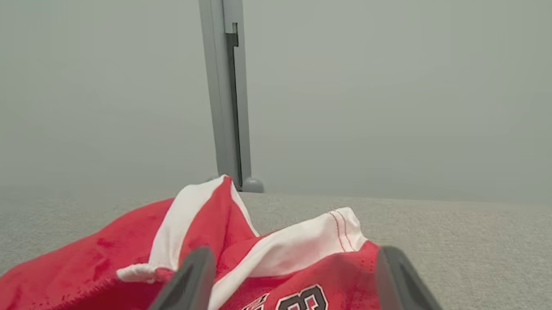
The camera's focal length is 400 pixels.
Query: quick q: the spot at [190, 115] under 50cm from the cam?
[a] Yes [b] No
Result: [b]
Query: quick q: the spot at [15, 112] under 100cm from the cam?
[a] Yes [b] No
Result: [a]
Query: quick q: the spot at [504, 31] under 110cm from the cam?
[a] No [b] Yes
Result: [b]
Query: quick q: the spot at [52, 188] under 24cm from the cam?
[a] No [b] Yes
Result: [a]
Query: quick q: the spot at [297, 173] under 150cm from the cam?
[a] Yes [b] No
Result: [a]
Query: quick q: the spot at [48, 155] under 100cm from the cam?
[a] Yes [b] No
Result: [a]
